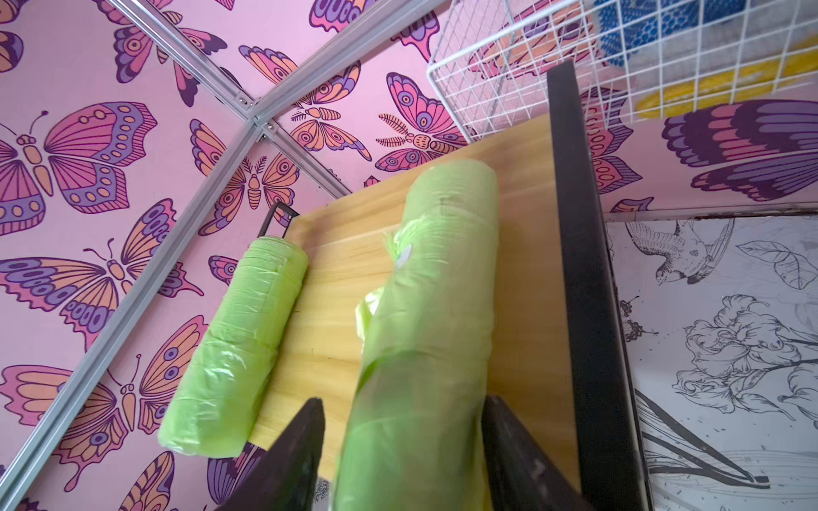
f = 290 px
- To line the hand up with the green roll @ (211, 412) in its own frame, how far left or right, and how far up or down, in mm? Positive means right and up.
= [-117, -72]
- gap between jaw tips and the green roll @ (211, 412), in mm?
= 147
